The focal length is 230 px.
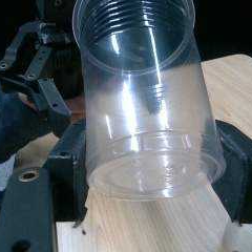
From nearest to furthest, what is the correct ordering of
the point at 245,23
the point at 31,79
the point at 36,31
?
the point at 31,79 → the point at 36,31 → the point at 245,23

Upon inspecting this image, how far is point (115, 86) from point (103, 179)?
33mm

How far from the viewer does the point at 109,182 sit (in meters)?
0.082

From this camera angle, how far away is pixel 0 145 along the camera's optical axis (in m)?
0.306

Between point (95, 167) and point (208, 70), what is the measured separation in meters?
0.568

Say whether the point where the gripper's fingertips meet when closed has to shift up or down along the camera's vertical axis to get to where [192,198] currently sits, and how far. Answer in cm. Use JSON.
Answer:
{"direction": "down", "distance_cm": 9.1}

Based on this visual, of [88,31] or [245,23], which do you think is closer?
[88,31]

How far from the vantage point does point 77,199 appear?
7.5cm

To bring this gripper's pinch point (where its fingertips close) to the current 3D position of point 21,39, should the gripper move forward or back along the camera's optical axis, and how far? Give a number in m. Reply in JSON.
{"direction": "forward", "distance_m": 0.067}

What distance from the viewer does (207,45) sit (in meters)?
1.274

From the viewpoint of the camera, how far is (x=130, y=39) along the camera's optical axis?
0.263 feet

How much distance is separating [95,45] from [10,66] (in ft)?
0.326

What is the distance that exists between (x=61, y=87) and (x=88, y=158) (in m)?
0.152

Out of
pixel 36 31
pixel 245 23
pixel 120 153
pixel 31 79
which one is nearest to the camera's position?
pixel 120 153

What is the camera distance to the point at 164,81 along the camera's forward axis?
76mm

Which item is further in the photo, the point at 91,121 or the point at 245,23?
the point at 245,23

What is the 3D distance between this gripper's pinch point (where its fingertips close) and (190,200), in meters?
0.226

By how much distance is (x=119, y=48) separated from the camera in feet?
0.264

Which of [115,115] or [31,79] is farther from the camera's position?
[31,79]

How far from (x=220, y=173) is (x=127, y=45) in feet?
0.183

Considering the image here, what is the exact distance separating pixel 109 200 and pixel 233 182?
0.854ft

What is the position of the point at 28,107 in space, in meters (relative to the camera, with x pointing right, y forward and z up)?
(-0.116, 0.273, 0.022)

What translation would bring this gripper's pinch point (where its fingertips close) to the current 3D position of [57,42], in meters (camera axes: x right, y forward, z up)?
(-0.065, 0.072, 0.074)

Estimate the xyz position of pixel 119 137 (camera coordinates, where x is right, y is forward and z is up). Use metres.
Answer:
(-0.002, 0.072, -0.004)

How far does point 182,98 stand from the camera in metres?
0.076

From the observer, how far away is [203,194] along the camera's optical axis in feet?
1.013

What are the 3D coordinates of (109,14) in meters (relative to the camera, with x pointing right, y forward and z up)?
(-0.006, 0.084, 0.041)
